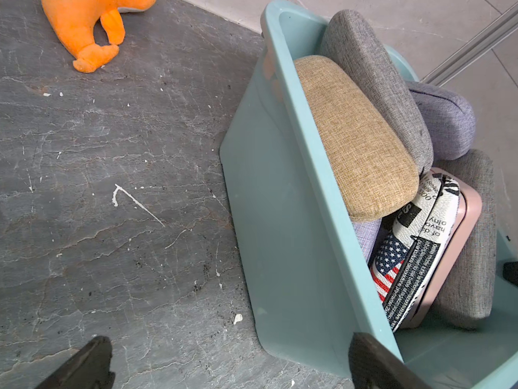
the orange toy left or right of hand - left
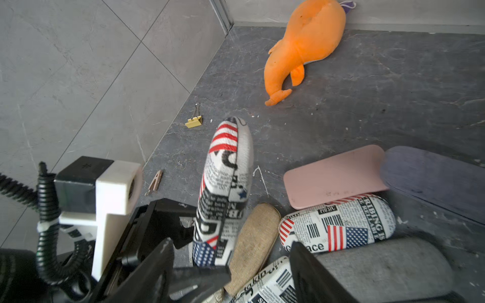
the orange plush toy left or right of hand - right
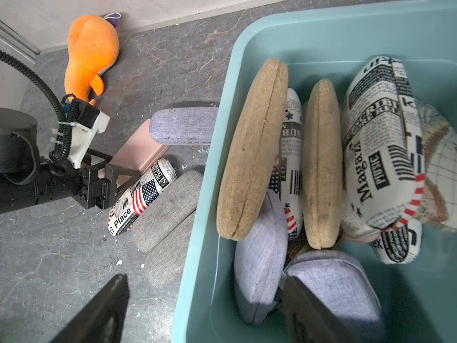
the teal tub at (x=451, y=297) left or right of hand - right
